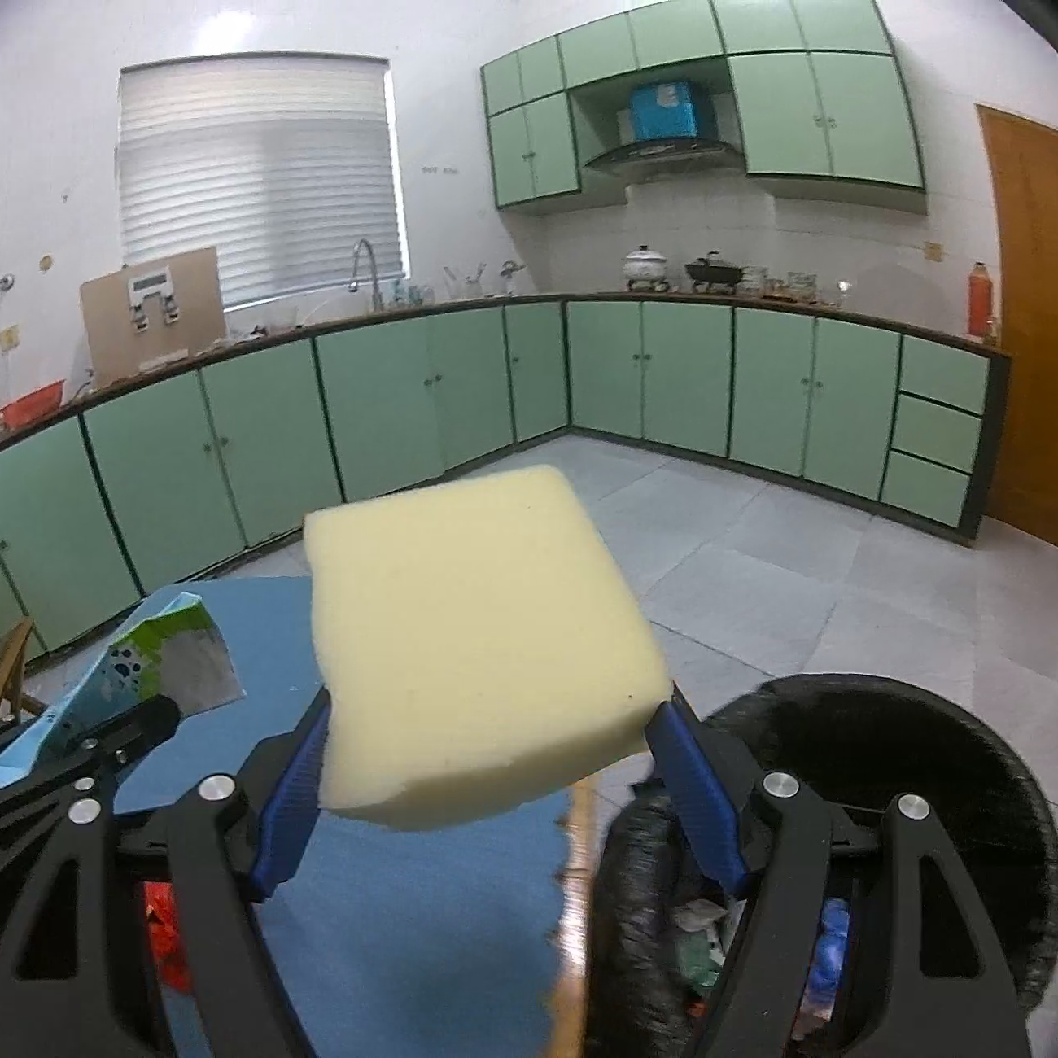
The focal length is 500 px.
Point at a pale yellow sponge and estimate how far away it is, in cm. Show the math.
Pixel: (490, 659)
Edges: (325, 679), (641, 613)
Size in the image = sqrt((641 - 325)^2 + (679 - 613)^2) = 323 px
Real size: about 7.8 cm
Depth = focal length * real size / size in the image = 500 * 7.8 / 323 = 12.1 cm
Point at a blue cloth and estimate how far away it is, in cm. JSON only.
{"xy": [408, 946], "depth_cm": 20.6}
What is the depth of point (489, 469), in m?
2.312
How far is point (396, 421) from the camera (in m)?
1.941
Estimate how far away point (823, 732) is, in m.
0.304
